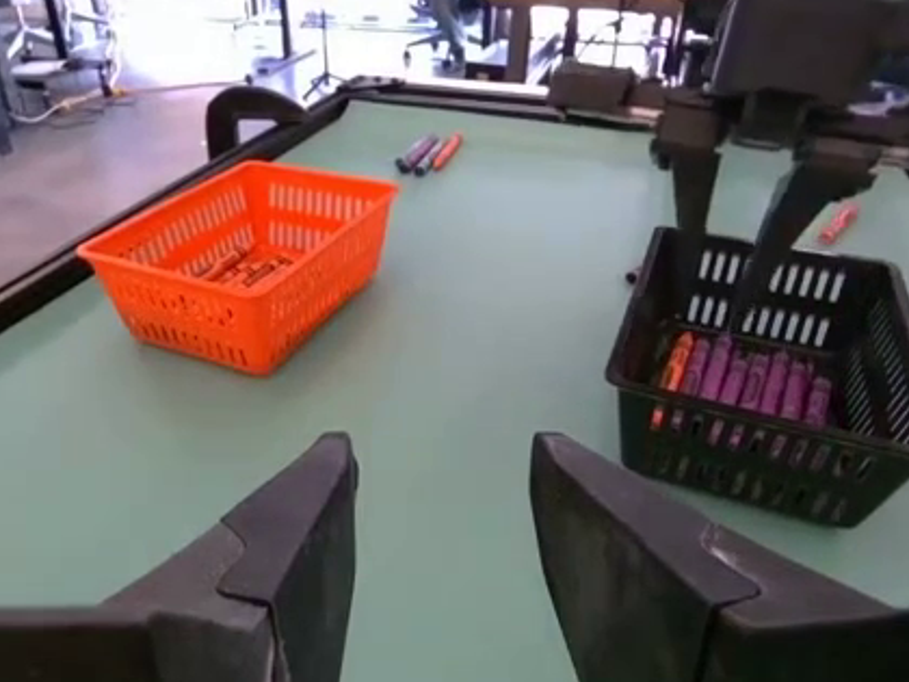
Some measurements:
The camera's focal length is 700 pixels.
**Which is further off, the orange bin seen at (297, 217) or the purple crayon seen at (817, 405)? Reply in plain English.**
Out of the orange bin seen at (297, 217) and the purple crayon seen at (817, 405), the one further from the camera is the orange bin.

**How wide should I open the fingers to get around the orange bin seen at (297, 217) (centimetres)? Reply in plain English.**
For the orange bin seen at (297, 217), the width is 17.4 cm.

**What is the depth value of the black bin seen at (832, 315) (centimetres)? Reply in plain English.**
Along the camera's viewing axis, the black bin seen at (832, 315) is 36.5 cm out.

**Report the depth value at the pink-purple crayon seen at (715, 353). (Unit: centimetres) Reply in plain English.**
The depth of the pink-purple crayon seen at (715, 353) is 36.5 cm.

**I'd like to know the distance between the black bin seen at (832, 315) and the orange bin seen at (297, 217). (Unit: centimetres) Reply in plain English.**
Going straight from the black bin seen at (832, 315) to the orange bin seen at (297, 217) covers 31.7 cm.

